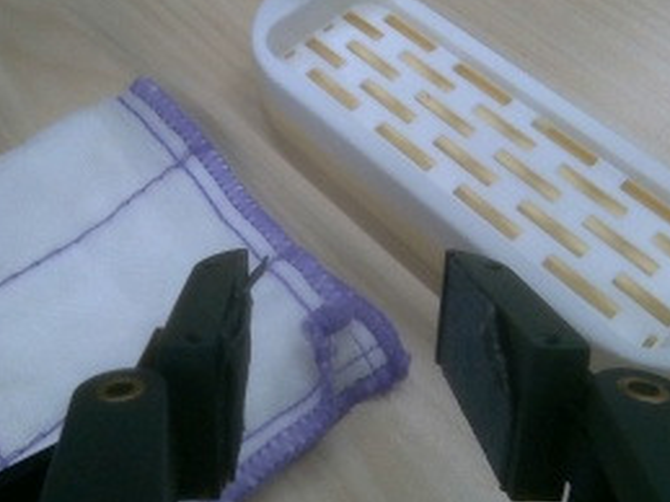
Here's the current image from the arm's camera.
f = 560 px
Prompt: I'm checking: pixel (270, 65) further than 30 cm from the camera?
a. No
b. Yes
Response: a

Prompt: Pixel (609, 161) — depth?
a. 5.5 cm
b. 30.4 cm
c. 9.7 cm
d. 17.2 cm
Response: d

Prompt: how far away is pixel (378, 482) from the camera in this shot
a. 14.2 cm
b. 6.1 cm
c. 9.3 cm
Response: a

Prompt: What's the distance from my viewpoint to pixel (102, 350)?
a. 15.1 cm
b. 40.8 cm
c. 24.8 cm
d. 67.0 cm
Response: a

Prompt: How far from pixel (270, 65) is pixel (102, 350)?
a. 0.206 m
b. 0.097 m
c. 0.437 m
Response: b

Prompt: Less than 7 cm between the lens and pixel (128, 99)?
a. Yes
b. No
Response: b

